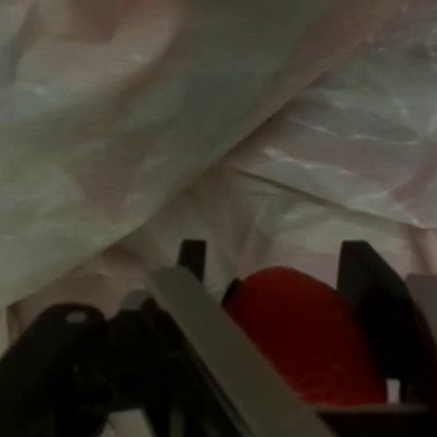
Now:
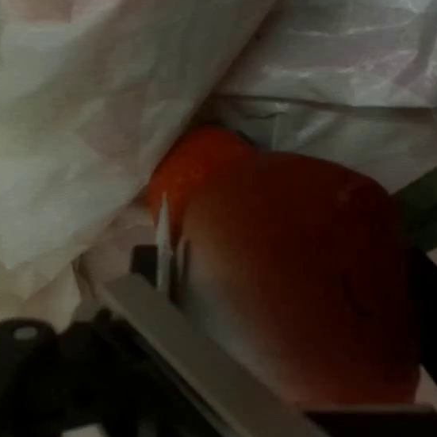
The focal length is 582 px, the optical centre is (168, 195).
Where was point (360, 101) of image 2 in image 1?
[354, 205]
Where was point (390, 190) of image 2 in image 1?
hidden
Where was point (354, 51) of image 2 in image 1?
[358, 157]
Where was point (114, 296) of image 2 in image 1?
on the gripper
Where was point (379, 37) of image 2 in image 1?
[384, 149]
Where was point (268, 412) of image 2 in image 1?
on the gripper
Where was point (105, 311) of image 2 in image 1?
on the gripper
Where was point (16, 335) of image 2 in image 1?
on the gripper
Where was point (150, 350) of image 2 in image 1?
on the gripper
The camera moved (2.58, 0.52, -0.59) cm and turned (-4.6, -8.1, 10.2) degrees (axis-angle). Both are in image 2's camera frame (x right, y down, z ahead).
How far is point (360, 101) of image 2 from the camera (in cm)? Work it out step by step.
In image 1: (354, 205)
Lens distortion: small
Corrected for the turn = (354, 205) rotated by (4.6, 8.1, -10.2) degrees = (445, 115)
Disparity in x = 445 − 360 = 85 px
Pixels from centre = 445 − 168 = 277 px
Depth = (focal length × move right − pixels from centre × move ahead) / disparity = (582 × 2.58 − 277 × (-0.59)) / 85 = (1501.56 − (-163.43)) / 85 = 1664.99 / 85 = 19.6 cm
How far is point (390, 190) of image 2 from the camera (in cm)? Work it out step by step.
In image 1: hidden, so can't triangulate
Estimated depth ≈ 22.2 cm
